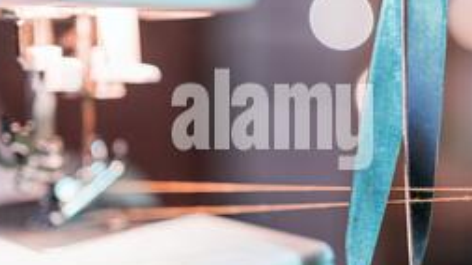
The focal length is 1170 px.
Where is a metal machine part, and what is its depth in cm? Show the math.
Pixel: (83, 77)
Endpoints: (43, 219), (96, 10)
Span in pixels = sqrt((96 - 43)**2 + (219 - 10)**2) = 216 px
True span ~ 7.2 cm
Distance = focal length * true span / span in pixels = 1170 * 7.2 / 216 = 39.0 cm
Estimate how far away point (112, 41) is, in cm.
37.0
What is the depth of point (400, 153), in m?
0.342
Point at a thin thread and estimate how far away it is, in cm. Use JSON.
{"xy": [312, 206], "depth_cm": 40.0}
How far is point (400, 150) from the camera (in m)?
0.340
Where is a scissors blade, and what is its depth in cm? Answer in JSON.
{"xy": [379, 133], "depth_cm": 34.1}
